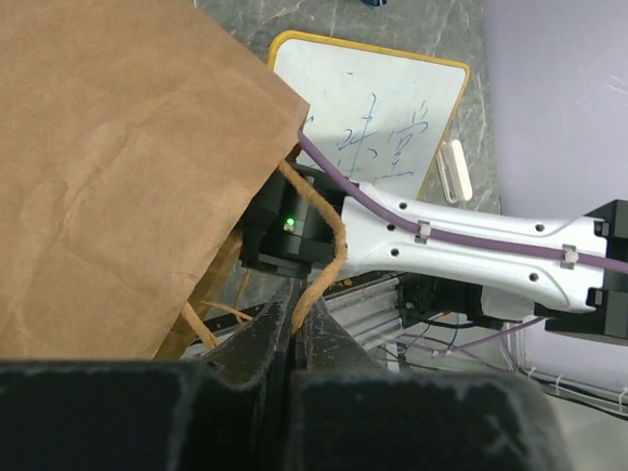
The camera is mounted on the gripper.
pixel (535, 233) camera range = 11.2 inches
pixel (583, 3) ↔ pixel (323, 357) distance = 35.1 inches
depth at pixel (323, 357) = 3.2 inches
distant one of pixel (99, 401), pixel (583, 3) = Pixel (583, 3)
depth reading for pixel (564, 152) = 30.6 inches
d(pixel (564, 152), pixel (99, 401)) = 35.6 inches
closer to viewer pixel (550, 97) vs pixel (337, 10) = Pixel (337, 10)
